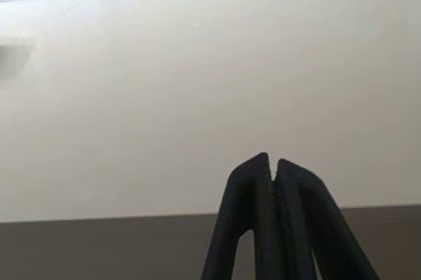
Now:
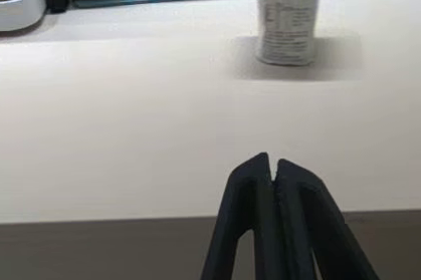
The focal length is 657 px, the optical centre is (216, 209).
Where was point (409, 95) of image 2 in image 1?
[43, 106]
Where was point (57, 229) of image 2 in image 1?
out of view
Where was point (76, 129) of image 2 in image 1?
out of view
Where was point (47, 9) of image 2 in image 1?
out of view
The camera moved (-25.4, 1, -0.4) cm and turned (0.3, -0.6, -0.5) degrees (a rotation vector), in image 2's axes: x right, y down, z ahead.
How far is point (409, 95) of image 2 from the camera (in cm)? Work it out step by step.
Same point in image 1: (43, 106)
Lens distortion: small
Without the rotation = (43, 106) rotated by (-0.3, 0.6, 0.5) degrees = (51, 108)
Shift in x = 51 − 409 = -358 px
Pixels from centre = 51 − 216 = -165 px
Depth = (focal length × move right − pixels from centre × move ahead) ÷ shift = (657 × (-25.4) − (-165) × (-0.4)) ÷ (-358) = (-16687.8 − 66) ÷ (-358) = -16753.8 ÷ (-358) = 46.8 cm
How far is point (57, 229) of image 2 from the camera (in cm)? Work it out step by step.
Same point in image 1: out of view, so can't triangulate
Depth ≈ 38.5 cm
